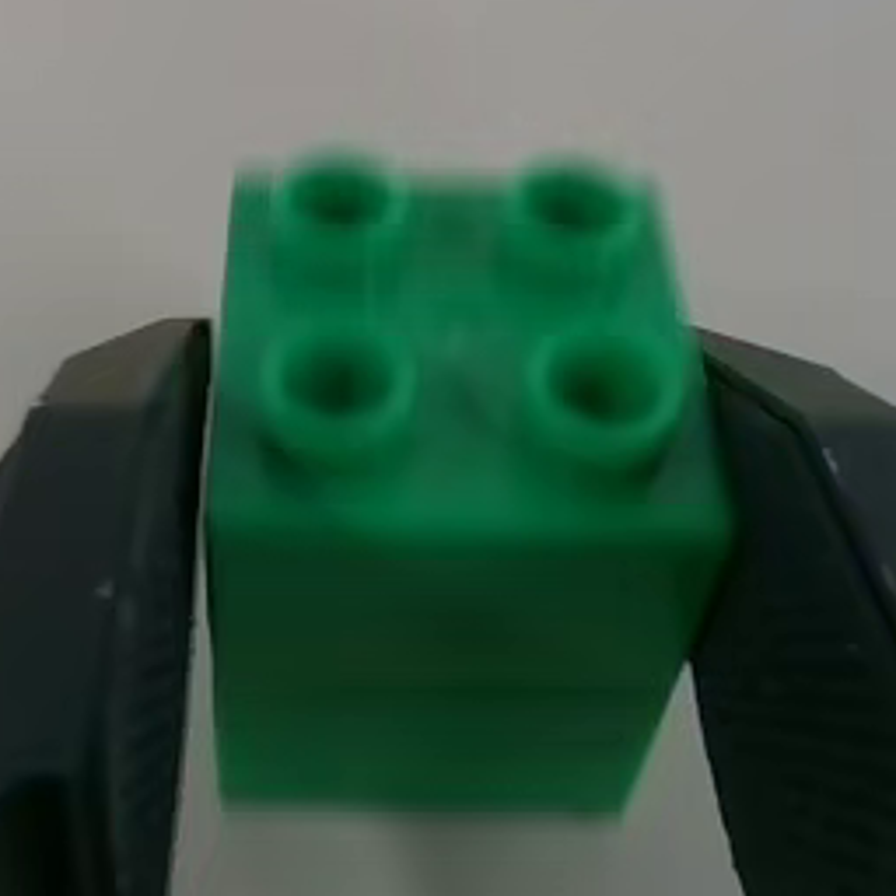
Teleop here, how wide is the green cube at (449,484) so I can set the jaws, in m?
0.031 metres
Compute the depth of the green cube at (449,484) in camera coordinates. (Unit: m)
0.082 metres
